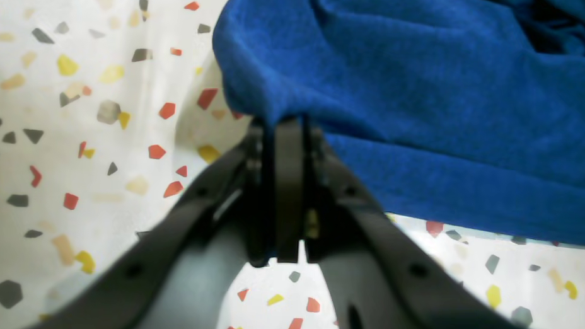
- depth of the point at column 559, row 151: 8.1 inches
- range the point at column 559, row 151 to the point at column 473, row 17: 3.7 inches
- the point at column 520, row 30 distance from lens: 8.4 inches
- nearest pick (the point at column 563, row 260, the point at column 26, row 264): the point at column 26, row 264
- greater camera distance (the point at column 266, row 12, the point at column 473, row 17): the point at column 473, row 17
- lens-to-point at column 104, row 29 distance: 7.7 inches
- 3D dist the point at column 563, row 260 to the point at column 520, row 30: 6.0 inches
